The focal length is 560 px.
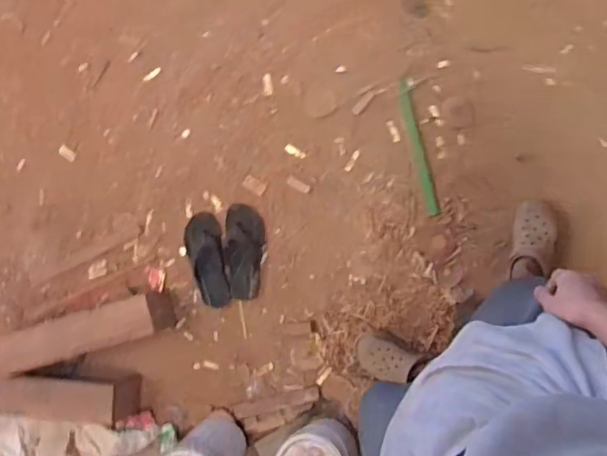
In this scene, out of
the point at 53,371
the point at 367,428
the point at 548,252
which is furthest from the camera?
the point at 53,371

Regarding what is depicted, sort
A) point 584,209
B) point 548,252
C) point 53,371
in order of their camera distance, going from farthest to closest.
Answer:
point 53,371
point 584,209
point 548,252

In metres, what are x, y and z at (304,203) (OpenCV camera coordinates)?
(0.006, -0.071, 1.616)

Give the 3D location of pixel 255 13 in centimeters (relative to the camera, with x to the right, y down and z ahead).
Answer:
(-13.7, -63.0, 166.5)

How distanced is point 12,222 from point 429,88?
1.34 metres

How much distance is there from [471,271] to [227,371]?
77.4 centimetres

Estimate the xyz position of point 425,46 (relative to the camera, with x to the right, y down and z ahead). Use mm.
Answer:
(349, -511, 1559)

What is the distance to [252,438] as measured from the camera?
5.366 feet

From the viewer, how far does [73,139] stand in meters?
1.79

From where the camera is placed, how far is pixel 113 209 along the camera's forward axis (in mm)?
1770

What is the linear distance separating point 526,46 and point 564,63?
11.4 cm

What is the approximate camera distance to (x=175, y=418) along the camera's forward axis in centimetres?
169.6

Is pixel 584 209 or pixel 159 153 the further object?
pixel 159 153

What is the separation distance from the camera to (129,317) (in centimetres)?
155.5

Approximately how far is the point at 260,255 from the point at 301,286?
152 mm

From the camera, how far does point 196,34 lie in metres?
1.73

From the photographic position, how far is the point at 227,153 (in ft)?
5.49

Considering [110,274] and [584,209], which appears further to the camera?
[110,274]

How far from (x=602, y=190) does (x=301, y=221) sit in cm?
85.0

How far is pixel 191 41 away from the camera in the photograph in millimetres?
1733

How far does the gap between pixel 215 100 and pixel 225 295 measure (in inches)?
22.86

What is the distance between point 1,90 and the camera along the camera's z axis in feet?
6.02

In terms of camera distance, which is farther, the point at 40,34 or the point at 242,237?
the point at 40,34
